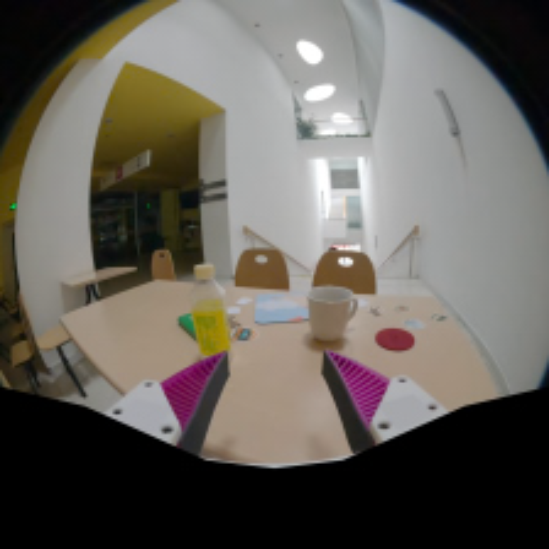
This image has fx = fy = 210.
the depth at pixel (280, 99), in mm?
It's about 5293 millimetres away.
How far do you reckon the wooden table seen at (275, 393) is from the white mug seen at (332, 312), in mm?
Looks like 170 millimetres.
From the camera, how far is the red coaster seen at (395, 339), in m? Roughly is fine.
I'd say 0.37 metres.
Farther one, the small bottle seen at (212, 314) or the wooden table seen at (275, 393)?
The small bottle.
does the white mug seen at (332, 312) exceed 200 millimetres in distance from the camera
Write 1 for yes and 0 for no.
1
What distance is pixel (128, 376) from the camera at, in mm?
Looks like 275 millimetres.
